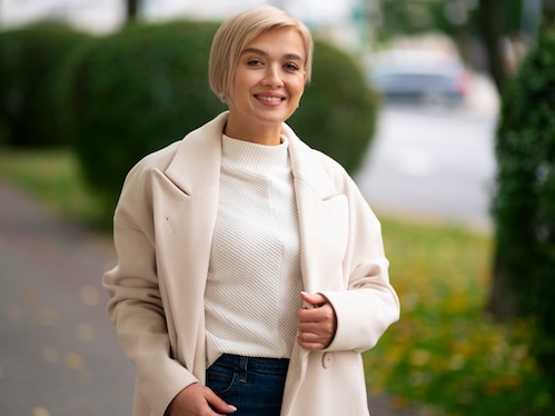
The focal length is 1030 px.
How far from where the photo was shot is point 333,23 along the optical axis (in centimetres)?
5797

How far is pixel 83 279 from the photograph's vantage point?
9264mm

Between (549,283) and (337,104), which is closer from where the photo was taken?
(549,283)

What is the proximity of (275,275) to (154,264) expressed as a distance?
30cm

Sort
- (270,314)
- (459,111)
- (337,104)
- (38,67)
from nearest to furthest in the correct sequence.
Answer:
1. (270,314)
2. (337,104)
3. (38,67)
4. (459,111)

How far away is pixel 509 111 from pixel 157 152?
161 inches

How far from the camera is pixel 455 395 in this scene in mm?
6370

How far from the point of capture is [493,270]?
8155 mm

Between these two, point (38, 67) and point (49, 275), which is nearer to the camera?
point (49, 275)

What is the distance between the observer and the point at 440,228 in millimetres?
13563

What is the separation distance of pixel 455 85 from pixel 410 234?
1152 inches

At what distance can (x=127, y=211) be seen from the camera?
97.7 inches

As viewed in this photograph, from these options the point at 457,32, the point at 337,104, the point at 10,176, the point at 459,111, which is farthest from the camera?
the point at 457,32

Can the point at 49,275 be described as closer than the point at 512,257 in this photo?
No

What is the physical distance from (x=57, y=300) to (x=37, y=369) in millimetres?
1986

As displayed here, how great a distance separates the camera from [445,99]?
4198cm

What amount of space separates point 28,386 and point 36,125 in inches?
607

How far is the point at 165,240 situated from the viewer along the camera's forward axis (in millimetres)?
2412

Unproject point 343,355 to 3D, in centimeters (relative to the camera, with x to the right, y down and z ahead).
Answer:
(16, 36, 251)

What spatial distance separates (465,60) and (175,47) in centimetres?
4821

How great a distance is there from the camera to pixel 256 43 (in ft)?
7.83

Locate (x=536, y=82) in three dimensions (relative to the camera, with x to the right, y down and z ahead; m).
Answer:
(1.47, -0.71, 5.84)

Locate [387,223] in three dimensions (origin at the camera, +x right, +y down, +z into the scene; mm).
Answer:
(1475, 201, 13836)
